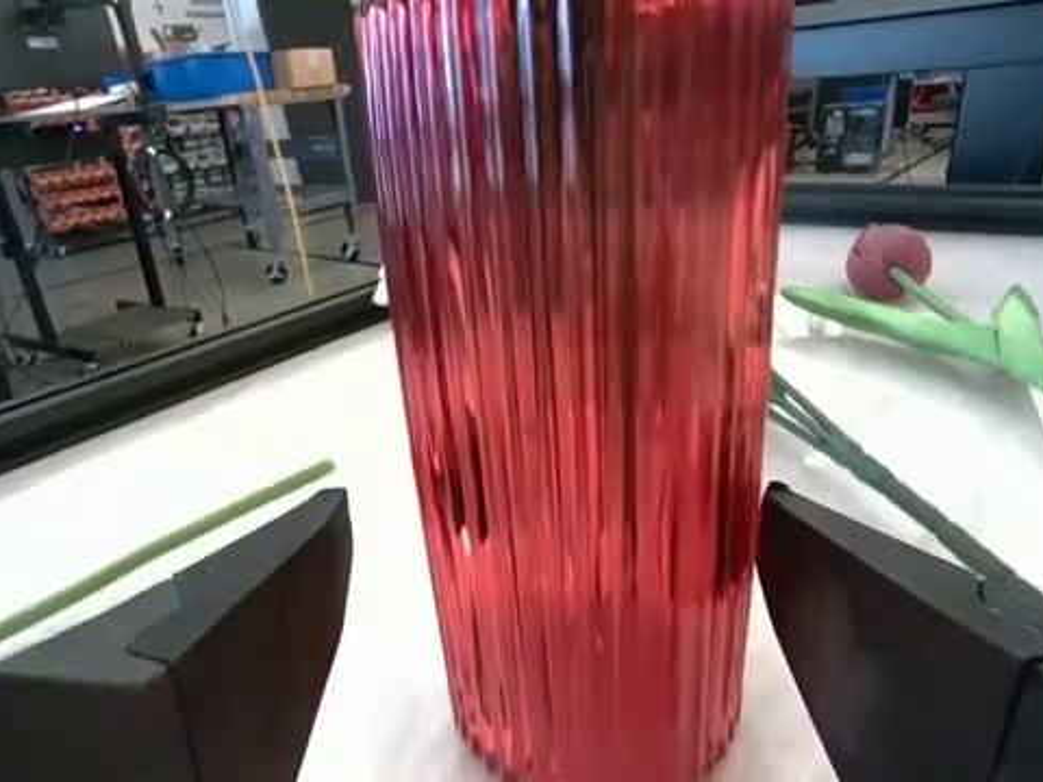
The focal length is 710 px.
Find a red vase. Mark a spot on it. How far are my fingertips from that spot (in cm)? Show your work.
Where the fingertips would meet: at (553, 520), depth ≈ 11.0 cm
Red vase: at (581, 118), depth ≈ 7.6 cm
Ahead = object depth − fingertip depth = 7.6 − 11.0 = -3.4 cm
Right of the fingertips ≈ 0.0 cm
Down from the fingertips ≈ -4.9 cm
Total distance = √(ahead² + right² + down²) = √((-3.4)² + 0.0² + (-4.9)²) = 6.0 cm
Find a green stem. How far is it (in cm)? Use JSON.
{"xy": [70, 596], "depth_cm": 16.5}
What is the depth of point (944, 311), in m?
0.25
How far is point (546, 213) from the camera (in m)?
0.08
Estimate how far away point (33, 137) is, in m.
2.49
